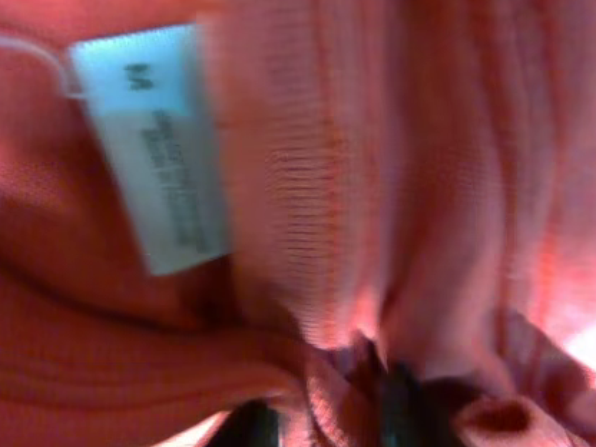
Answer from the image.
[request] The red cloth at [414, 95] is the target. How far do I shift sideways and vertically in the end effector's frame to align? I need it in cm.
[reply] 1.8 centimetres right and 5.7 centimetres up
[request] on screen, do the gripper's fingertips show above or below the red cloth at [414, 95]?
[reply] Below
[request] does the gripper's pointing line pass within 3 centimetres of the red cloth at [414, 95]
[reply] No
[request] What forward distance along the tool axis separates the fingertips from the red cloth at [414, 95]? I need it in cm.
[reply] Approximately 3.1 centimetres
